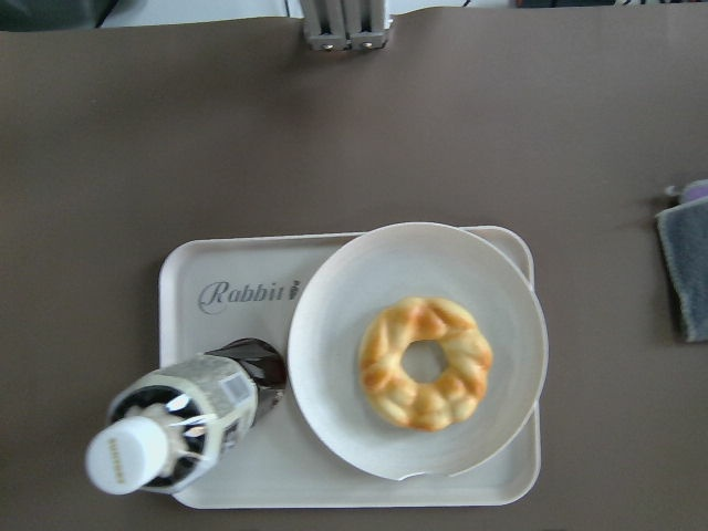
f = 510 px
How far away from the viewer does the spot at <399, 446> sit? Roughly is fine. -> 16 inches.
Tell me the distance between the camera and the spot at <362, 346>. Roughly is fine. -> 16 inches.
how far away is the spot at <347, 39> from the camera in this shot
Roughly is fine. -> 17 inches.
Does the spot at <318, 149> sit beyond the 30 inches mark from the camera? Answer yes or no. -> No.
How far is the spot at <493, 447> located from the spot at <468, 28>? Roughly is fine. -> 14 inches.
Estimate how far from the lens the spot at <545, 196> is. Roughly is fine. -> 17 inches.
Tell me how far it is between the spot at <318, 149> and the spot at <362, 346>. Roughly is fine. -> 7 inches.
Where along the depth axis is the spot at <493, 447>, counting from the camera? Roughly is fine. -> 16 inches.
